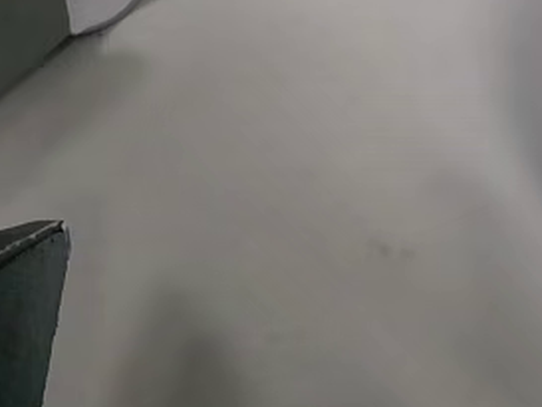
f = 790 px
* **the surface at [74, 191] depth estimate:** 14.5 cm
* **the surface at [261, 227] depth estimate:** 14.7 cm
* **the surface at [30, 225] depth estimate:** 10.0 cm
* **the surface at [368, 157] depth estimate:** 16.0 cm
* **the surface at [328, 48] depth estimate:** 17.5 cm
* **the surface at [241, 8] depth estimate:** 17.7 cm
